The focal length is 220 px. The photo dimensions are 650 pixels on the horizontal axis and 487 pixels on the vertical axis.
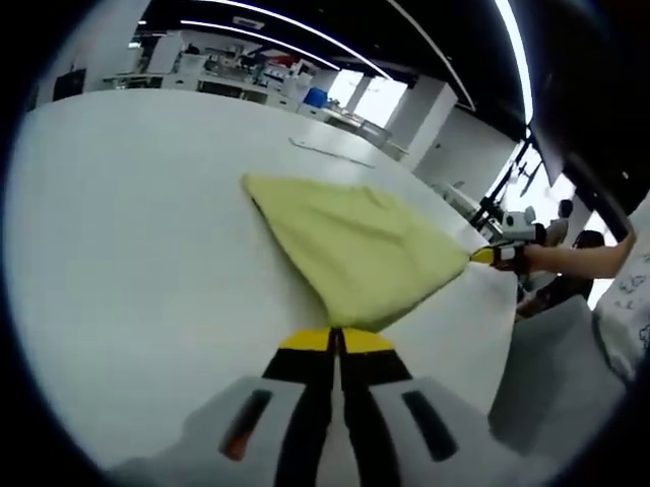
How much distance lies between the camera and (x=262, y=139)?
0.406 m

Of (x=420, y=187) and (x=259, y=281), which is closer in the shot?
(x=259, y=281)

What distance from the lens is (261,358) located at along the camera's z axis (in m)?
0.106

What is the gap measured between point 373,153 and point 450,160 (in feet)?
15.185

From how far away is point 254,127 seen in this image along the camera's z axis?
45.9 cm

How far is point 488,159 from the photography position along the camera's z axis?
3.753 meters

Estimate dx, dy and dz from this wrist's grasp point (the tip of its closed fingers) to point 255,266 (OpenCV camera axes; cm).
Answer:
(-5.9, -2.8, 3.4)

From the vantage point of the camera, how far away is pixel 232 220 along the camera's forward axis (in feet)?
0.601

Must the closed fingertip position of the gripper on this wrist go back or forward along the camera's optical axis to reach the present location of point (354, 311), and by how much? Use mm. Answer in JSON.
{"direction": "forward", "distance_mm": 27}

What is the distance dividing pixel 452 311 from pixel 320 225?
7.73 inches

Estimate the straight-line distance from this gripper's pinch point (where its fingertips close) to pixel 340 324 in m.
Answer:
0.019

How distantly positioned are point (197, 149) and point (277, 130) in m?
0.316

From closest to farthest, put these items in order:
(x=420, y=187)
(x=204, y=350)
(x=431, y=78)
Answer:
(x=204, y=350) < (x=420, y=187) < (x=431, y=78)

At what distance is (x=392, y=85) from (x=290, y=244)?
6.454m

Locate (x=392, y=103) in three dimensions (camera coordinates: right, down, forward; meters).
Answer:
(1.553, -3.605, 4.786)

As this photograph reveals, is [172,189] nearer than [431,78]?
Yes

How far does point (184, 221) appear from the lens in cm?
15.2

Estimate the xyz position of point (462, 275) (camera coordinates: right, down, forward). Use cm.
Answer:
(23.1, 6.8, 33.3)

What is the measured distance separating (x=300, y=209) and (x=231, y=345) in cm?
15.7

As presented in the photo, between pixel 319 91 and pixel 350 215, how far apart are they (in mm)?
2695

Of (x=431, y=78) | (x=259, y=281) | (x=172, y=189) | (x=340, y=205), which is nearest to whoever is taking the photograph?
(x=259, y=281)

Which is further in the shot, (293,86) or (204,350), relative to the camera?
(293,86)

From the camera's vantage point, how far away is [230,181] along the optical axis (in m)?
0.232

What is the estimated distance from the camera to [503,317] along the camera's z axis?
29.1 cm

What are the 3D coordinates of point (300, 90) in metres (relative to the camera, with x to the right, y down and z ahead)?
(-0.412, -1.753, 2.086)

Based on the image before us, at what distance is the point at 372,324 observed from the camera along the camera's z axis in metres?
0.155

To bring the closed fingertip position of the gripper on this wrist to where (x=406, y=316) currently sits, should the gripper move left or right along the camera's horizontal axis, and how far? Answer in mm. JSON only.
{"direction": "right", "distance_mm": 73}
